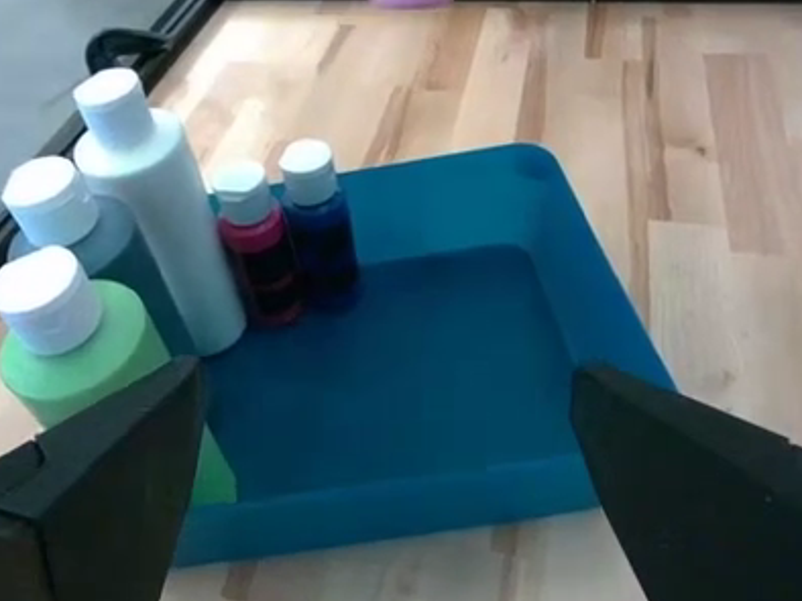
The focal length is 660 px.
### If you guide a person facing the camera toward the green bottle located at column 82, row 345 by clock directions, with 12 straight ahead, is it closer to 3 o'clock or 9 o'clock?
3 o'clock

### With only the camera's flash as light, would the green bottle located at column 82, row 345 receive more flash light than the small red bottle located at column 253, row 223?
Yes

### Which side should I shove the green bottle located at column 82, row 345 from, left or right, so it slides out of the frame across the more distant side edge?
Left

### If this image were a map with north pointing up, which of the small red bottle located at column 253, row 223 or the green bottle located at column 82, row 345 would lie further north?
The small red bottle

